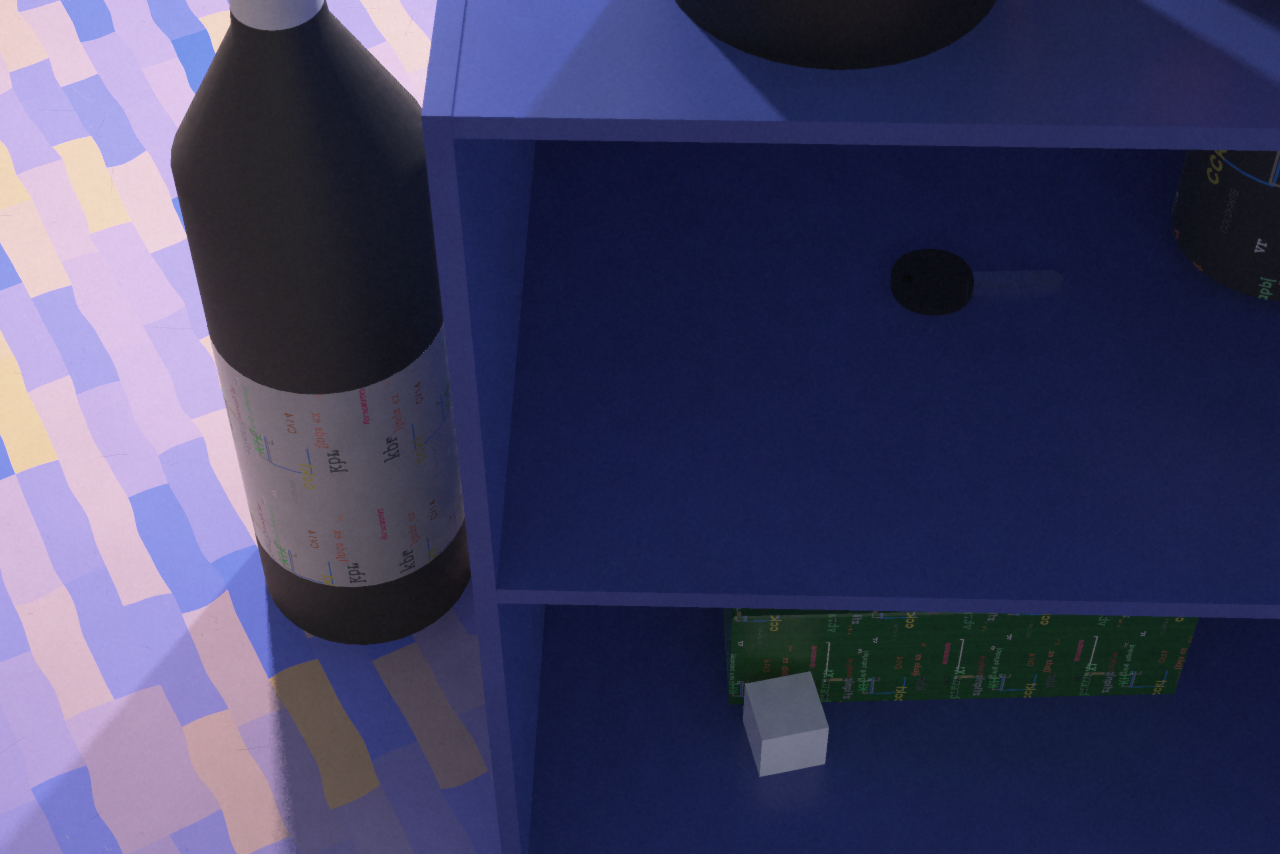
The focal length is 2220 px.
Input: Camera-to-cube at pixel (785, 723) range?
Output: 0.835 metres.
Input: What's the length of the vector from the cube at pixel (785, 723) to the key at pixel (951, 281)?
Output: 0.189 metres.
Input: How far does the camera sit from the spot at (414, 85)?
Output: 1.119 metres.
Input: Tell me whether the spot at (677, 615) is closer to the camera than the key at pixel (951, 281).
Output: No.
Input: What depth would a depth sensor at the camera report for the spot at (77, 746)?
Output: 0.869 metres.
